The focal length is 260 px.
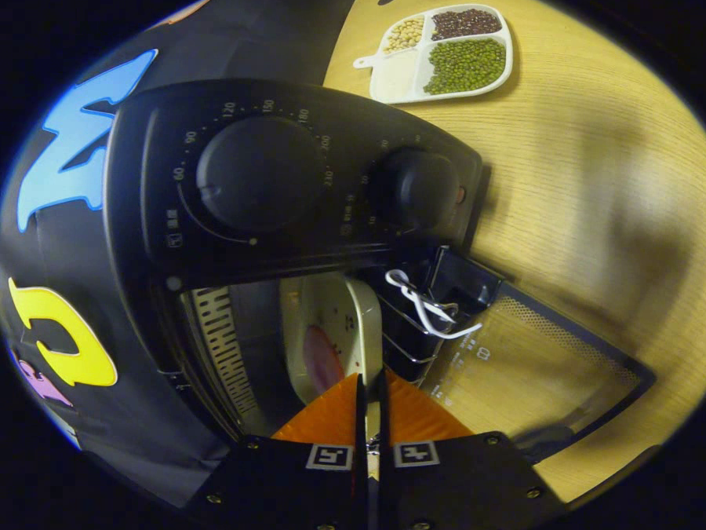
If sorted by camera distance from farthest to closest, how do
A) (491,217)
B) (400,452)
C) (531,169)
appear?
(491,217)
(531,169)
(400,452)

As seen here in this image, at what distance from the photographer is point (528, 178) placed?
114mm

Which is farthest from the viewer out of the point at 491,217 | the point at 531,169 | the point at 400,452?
the point at 491,217

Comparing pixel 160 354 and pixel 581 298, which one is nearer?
pixel 160 354

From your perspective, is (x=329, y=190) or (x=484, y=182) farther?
(x=484, y=182)

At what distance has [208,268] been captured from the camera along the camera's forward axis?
0.067 meters

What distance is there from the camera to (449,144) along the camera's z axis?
0.098m

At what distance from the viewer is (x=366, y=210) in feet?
0.290

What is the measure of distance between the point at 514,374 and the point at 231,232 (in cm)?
18.4

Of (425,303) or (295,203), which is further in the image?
(425,303)

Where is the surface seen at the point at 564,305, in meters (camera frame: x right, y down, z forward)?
(0.121, 0.026, 0.105)

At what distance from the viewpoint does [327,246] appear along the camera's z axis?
8.6cm

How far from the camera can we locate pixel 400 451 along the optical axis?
0.058m

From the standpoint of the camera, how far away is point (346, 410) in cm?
9.6

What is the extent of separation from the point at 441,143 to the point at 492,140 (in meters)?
0.068

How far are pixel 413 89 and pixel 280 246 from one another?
0.598 ft

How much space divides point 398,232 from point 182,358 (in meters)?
0.111

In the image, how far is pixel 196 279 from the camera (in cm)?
6.7

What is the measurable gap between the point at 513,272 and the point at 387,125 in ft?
0.399

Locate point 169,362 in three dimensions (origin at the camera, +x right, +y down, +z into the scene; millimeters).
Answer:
(-75, 44, 75)

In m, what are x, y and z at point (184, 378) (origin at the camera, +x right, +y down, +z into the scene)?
(-0.076, 0.055, 0.082)

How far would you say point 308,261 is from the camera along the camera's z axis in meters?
0.085

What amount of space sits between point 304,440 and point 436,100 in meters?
0.253
